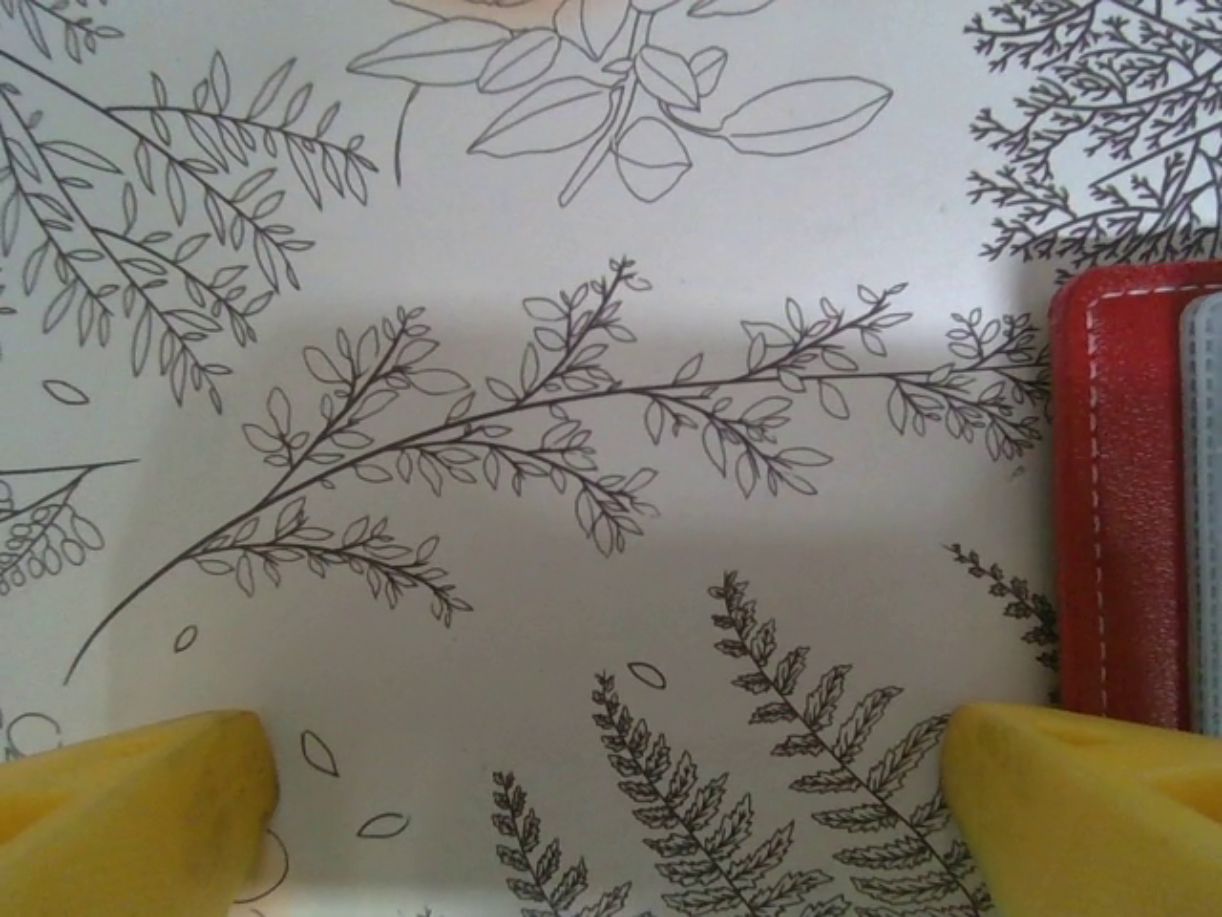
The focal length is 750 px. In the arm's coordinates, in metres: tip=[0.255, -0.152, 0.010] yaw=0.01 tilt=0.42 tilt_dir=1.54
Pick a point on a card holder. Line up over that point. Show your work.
Card holder: at (1117, 421)
Where the gripper would land: (631, 732)
Error right in the image ≈ 0.053 m
Error up in the image ≈ 0.037 m
Image right, in the arm's axes = (cos(yaw), sin(yaw)) = (cos(0.01), sin(0.01)) = (1.000, 0.010)
Image up, in the arm's axes = (-sin(yaw), cos(yaw)) = (-0.010, 1.000)
Move = error right × image right + error up × image up = 0.053 × (1.000, 0.010) + 0.037 × (-0.010, 1.000) = (0.053, 0.038) m
Goal = tip + move = (0.255, -0.152) + (0.053, 0.038) = (0.308, -0.114) m
Length of the move = √(0.053² + 0.038²) = 0.065 m
Lined up already (within 0.02 m)? 0.065 ≥ 0.02, so no
